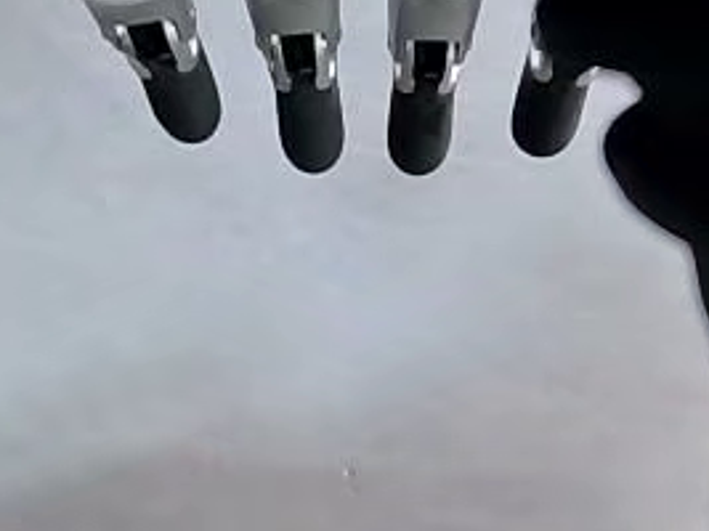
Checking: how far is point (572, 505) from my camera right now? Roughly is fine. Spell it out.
Twenty-eight inches.
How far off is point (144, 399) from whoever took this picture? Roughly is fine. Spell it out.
Thirty-two inches.
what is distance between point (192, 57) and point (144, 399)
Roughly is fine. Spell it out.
Twenty-eight inches.
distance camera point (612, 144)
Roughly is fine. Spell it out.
Three inches.
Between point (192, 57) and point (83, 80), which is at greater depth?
Point (83, 80).
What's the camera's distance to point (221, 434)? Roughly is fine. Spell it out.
Thirty-one inches.
